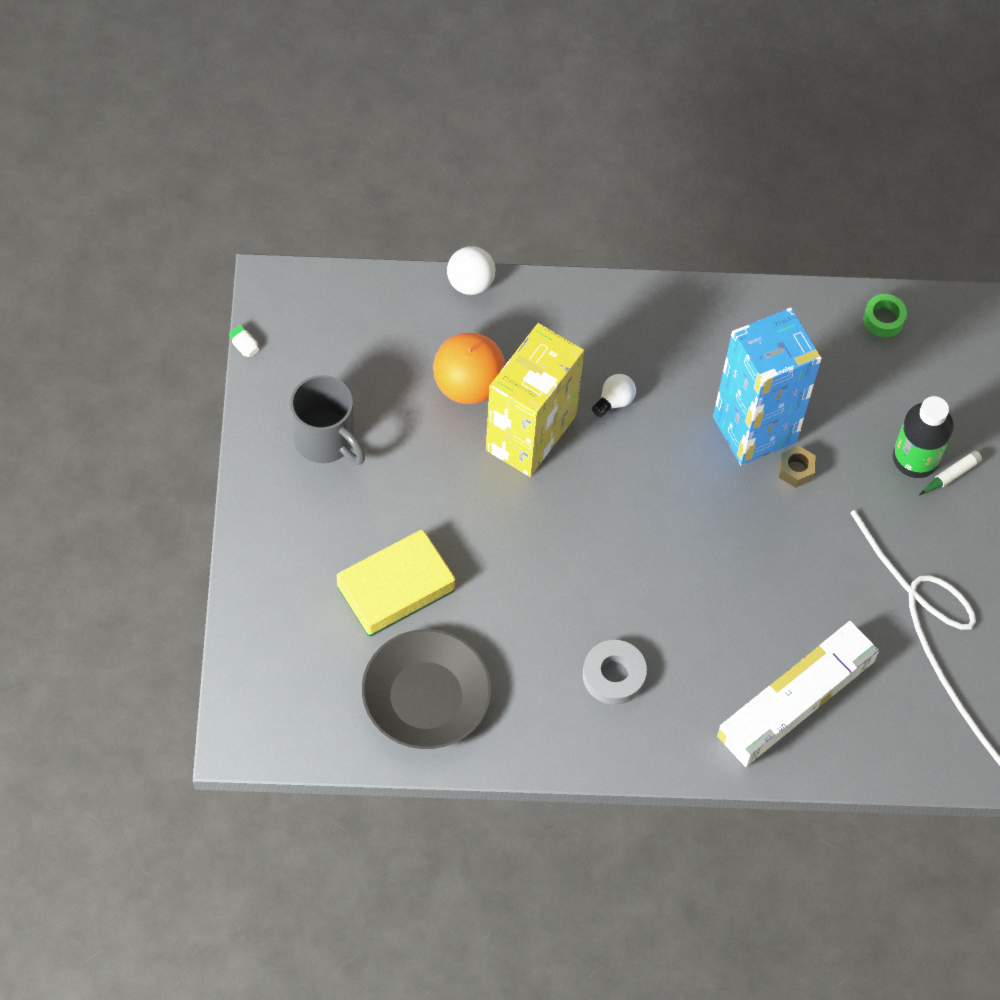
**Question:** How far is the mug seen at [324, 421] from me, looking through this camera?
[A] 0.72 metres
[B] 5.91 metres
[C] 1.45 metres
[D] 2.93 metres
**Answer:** D

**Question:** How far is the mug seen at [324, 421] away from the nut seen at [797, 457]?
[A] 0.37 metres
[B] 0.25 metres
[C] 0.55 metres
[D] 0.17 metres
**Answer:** C

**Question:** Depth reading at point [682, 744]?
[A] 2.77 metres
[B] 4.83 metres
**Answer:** A

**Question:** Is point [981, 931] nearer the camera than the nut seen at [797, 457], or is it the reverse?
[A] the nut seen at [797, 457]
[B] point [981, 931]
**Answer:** A

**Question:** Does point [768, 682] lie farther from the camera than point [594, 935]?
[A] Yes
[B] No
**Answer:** B

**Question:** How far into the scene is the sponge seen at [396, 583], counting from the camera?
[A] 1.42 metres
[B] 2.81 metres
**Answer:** B

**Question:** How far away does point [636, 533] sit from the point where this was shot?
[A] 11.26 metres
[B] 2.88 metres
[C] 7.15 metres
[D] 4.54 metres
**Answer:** B

